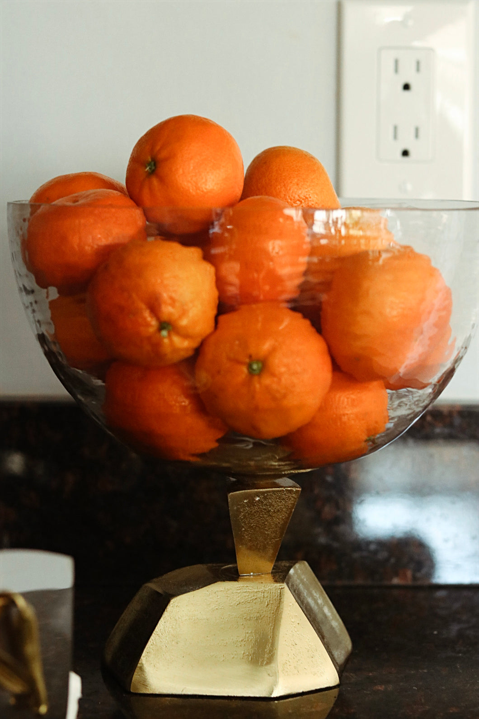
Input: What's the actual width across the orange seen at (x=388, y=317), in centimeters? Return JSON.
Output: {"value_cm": 6.9}
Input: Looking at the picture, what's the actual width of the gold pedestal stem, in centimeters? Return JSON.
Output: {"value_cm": 3.3}
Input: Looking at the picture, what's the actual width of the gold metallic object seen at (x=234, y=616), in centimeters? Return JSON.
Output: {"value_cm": 11.9}
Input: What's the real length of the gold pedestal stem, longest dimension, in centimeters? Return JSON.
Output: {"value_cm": 5.4}
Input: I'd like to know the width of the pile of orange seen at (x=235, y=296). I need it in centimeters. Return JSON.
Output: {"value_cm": 21.6}
